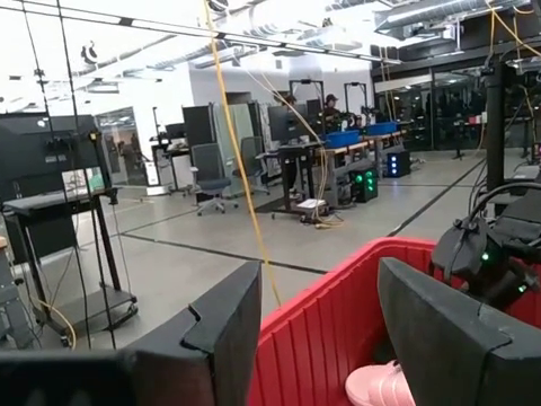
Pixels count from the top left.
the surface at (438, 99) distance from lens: 5.96 m.
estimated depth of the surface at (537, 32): 5.06 m.
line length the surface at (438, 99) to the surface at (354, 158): 1.98 m.
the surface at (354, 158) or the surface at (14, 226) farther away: The surface at (354, 158).
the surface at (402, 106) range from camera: 6.13 m.
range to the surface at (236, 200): 5.80 m.
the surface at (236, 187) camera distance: 5.78 m.
